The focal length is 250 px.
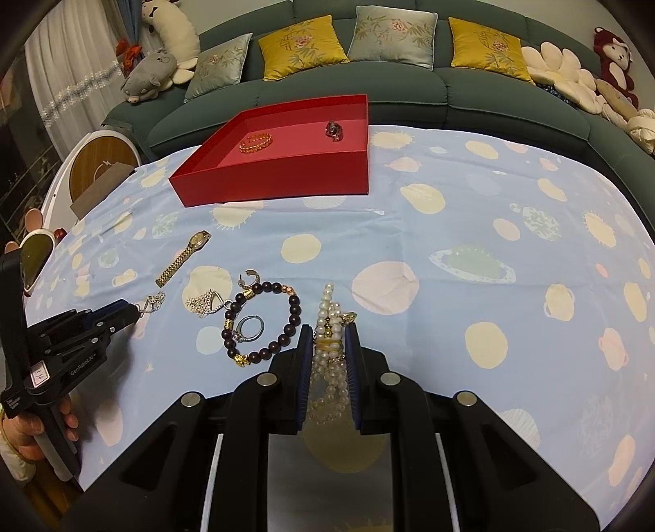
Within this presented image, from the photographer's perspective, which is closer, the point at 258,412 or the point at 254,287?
the point at 258,412

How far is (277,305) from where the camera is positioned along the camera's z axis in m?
0.184

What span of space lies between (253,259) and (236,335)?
0.073 metres

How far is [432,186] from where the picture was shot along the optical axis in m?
0.244

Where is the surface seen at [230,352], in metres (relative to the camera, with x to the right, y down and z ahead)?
(-0.069, 0.062, 0.162)

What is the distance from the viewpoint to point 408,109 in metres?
0.715

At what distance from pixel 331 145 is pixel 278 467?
1.210 feet

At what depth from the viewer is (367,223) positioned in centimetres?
22.0

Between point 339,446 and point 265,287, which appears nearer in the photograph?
point 339,446

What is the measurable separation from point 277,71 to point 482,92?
3.001 feet

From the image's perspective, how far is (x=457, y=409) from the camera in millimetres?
61

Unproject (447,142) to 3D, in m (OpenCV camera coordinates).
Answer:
(0.173, -0.178, 0.304)

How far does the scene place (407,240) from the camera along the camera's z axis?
0.201 m

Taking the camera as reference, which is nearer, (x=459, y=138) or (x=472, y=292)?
(x=472, y=292)

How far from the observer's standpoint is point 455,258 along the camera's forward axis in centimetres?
18.4

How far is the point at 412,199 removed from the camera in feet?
0.765

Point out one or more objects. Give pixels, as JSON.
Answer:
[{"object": "pearl bracelet", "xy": [330, 323]}]

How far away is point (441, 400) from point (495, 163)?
1.068ft
